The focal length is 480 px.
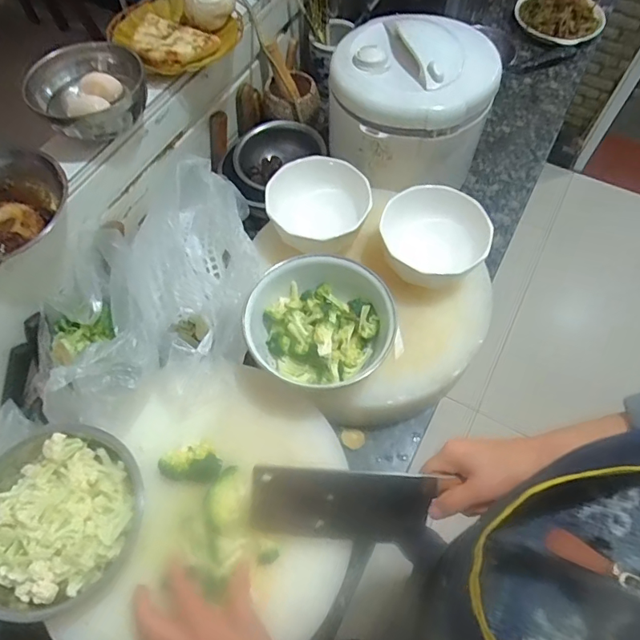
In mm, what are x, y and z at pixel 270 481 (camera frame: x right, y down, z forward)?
(-50, 163, 487)

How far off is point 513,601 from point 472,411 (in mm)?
1247

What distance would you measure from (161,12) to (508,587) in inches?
35.79

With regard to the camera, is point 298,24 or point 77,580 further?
point 298,24

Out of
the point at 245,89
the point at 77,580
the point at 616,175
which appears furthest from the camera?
the point at 616,175

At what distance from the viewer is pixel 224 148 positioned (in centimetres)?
89.6

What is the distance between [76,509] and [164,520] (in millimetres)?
98

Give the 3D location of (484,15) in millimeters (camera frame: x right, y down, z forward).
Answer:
(392, -728, 1153)

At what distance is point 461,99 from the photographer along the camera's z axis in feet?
2.288

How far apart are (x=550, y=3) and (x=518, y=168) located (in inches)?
19.03

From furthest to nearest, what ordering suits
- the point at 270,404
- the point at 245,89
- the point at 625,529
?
the point at 245,89 > the point at 270,404 > the point at 625,529

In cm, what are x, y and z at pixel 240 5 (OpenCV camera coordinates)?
(-13.6, -53.7, 82.2)

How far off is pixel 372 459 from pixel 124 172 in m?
0.558

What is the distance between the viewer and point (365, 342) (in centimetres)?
64.3

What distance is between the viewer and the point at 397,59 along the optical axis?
0.724 metres

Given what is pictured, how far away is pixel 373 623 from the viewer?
115.2 centimetres

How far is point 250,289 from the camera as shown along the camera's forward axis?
629 millimetres

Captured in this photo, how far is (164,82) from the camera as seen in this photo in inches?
27.84

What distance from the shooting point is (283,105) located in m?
0.890

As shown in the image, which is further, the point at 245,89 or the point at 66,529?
the point at 245,89

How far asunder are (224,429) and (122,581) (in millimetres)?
196

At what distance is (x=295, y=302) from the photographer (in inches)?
26.17

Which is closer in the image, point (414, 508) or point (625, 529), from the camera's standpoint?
point (625, 529)
